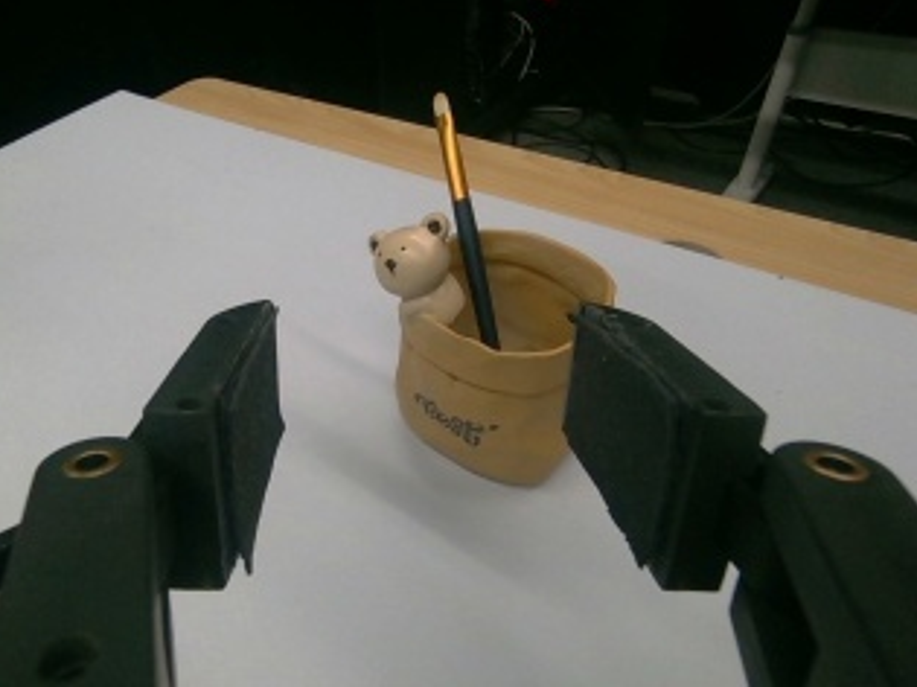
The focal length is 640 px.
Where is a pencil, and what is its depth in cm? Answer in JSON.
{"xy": [464, 211], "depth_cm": 24.9}
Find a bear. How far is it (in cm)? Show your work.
Position in the image: (411, 257)
Opposite edges: (408, 227), (425, 315)
Size in pixels = √((425 − 408)² + (315 − 227)²) = 90 px
Physical size ≈ 3.2 cm
Depth = focal length × physical size / size in pixels = 640 × 3.2 / 90 = 22.8 cm
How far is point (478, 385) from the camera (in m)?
0.223
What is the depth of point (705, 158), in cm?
178.9
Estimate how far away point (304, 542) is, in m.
0.254
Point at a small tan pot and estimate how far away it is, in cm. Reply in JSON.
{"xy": [481, 397], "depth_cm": 22.7}
